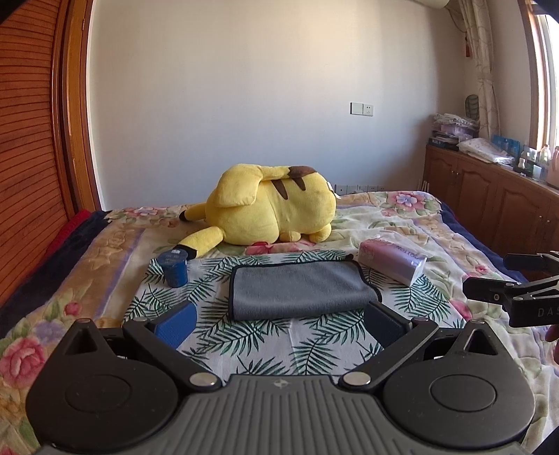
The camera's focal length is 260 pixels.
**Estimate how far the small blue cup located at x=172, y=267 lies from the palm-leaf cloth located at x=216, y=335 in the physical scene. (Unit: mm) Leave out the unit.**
178

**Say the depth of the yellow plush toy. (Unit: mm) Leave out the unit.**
724

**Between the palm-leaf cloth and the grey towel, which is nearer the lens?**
palm-leaf cloth

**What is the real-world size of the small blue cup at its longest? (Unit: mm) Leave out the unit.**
84

